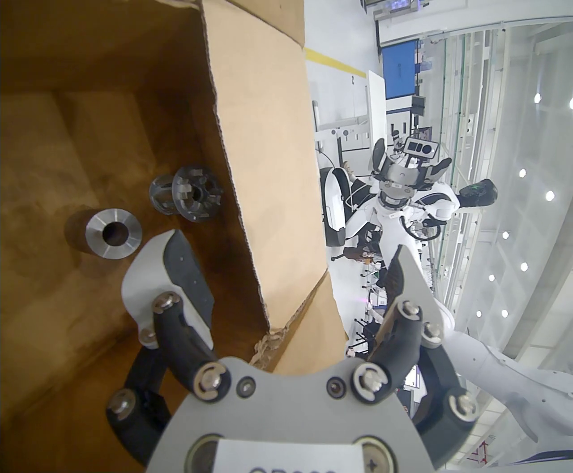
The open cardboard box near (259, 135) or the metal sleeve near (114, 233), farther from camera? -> The metal sleeve.
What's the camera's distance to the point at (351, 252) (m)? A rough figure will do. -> ~2.79 metres.
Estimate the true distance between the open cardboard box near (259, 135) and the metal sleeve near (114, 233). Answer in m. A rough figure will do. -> ~0.14 metres.
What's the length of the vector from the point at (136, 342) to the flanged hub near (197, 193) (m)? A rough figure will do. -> ~0.16 metres.
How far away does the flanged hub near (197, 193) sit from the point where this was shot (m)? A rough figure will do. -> ~0.21 metres.
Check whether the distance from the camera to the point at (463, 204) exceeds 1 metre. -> Yes.
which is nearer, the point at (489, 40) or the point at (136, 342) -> The point at (136, 342).
